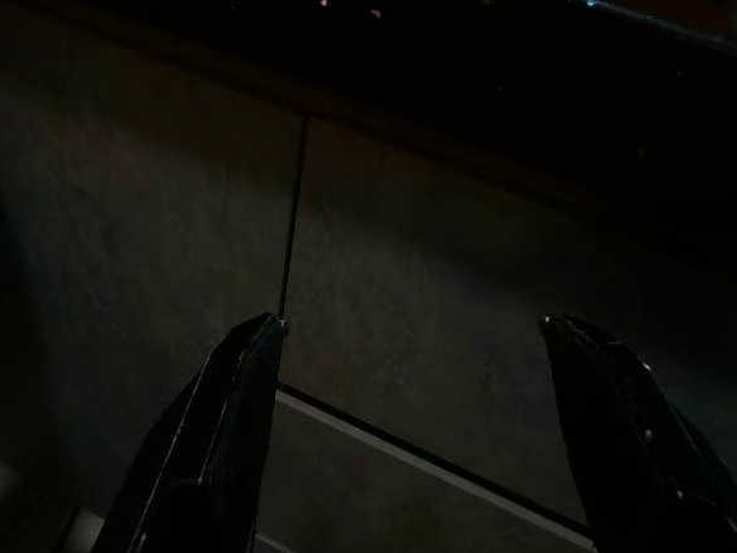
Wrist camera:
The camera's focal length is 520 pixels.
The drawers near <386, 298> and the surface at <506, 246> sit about 6.1 centimeters from each other.
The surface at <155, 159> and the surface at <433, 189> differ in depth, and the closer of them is the surface at <433, 189>.
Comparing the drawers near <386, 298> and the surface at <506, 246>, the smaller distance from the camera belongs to the surface at <506, 246>.
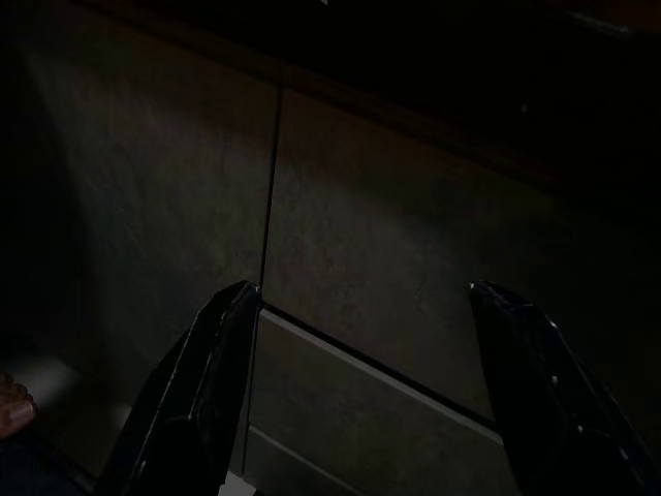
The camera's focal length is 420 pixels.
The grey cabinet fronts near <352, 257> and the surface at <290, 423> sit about 22.1 centimeters from each other.
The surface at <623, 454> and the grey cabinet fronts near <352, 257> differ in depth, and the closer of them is the surface at <623, 454>.
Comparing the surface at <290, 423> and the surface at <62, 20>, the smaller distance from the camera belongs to the surface at <62, 20>.
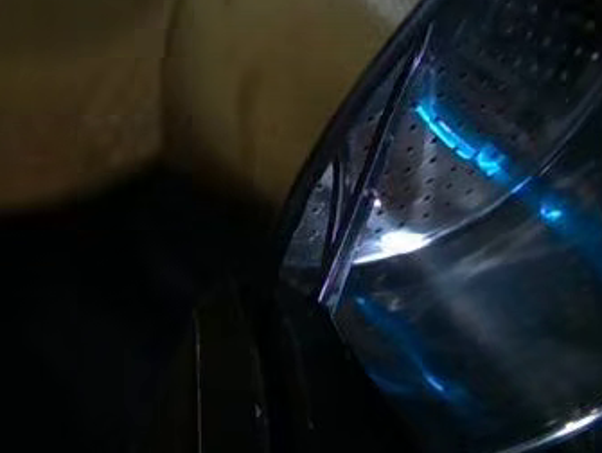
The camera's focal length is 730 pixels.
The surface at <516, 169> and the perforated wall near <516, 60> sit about 3.4 centimeters from each other.
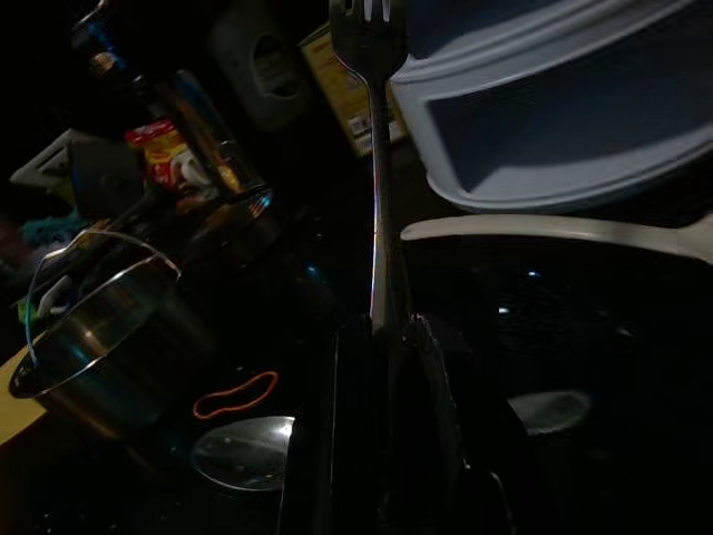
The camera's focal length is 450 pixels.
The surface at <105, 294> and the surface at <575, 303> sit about 37.7 centimeters from each other.
